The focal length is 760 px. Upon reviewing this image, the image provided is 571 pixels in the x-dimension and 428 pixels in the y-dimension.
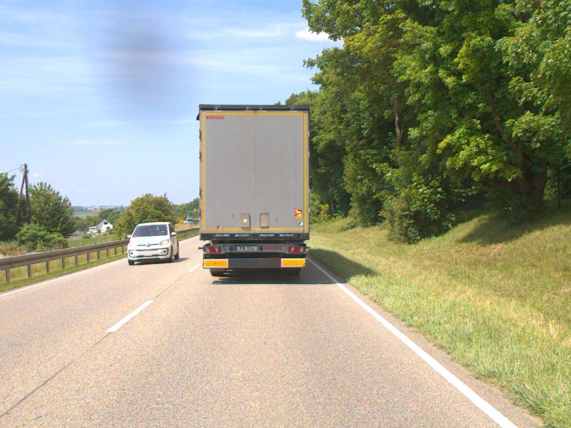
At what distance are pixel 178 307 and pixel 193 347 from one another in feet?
13.8

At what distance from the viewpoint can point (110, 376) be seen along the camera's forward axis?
24.2 ft

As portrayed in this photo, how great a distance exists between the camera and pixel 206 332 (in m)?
10.3

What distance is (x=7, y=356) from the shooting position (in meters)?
8.86

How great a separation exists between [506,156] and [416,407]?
21262mm

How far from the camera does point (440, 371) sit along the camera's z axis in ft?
25.4

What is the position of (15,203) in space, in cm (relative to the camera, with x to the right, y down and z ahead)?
(-2551, -94, 7199)

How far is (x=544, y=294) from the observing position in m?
15.7

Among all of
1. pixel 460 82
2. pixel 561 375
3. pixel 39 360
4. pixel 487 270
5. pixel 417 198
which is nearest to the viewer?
pixel 561 375

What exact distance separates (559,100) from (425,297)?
22.5 ft

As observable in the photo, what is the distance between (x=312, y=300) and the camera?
14177 mm

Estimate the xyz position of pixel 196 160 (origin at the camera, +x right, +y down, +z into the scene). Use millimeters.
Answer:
(-1994, -1148, 16989)

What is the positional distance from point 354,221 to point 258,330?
181 ft

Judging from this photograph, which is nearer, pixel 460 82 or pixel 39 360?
pixel 39 360

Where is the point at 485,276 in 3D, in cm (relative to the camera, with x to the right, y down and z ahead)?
(504, 151, 1926)

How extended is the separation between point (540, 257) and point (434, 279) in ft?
14.7

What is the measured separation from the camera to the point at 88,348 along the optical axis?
8991mm

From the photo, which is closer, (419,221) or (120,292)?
(120,292)

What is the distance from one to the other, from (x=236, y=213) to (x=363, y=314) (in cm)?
562

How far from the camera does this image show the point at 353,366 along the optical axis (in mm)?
7910

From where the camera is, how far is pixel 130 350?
348 inches

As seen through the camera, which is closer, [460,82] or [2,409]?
[2,409]

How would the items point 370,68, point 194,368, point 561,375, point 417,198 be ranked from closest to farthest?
point 561,375 → point 194,368 → point 417,198 → point 370,68
